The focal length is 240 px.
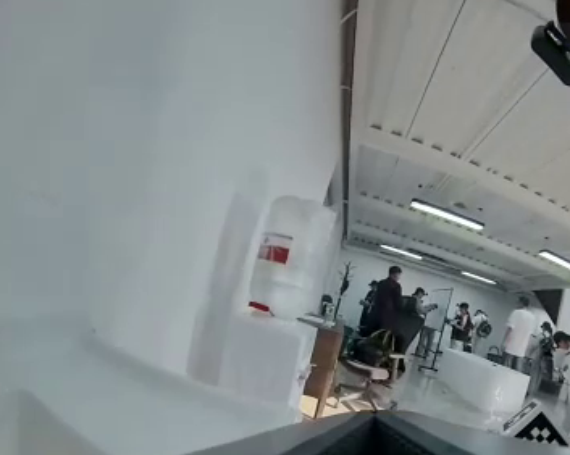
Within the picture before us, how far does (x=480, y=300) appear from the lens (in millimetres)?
3966

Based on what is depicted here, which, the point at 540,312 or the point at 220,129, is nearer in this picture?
the point at 220,129

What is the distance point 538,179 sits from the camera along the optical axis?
6.251ft

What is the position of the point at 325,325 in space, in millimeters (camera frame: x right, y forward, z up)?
(281, 1761, -741)

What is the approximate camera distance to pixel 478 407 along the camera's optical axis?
1973 millimetres

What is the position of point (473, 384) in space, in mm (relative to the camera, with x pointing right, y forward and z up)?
(2655, 2301, -2244)

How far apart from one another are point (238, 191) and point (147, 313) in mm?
603

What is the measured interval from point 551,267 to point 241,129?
6.13 m

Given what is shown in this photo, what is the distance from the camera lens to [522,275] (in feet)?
12.07

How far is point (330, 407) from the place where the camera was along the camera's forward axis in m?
1.75

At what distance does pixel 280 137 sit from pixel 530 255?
215.86 inches

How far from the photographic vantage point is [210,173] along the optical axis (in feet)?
2.98

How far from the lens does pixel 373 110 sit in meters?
2.50

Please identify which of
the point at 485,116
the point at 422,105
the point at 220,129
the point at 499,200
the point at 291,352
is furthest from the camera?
the point at 499,200

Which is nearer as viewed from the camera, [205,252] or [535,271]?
[205,252]

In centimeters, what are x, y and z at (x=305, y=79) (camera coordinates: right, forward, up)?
(7.4, 143.3, 87.2)

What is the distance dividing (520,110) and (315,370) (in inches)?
110.21

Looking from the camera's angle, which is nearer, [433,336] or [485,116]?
[485,116]

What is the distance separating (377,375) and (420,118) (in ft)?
8.50

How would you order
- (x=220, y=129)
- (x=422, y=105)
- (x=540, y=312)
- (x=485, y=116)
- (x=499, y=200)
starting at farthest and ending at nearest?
(x=540, y=312) > (x=499, y=200) > (x=422, y=105) > (x=485, y=116) > (x=220, y=129)

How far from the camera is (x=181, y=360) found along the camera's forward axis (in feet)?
2.83

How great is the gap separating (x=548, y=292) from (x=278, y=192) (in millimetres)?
6311

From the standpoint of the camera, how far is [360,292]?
507.8 centimetres
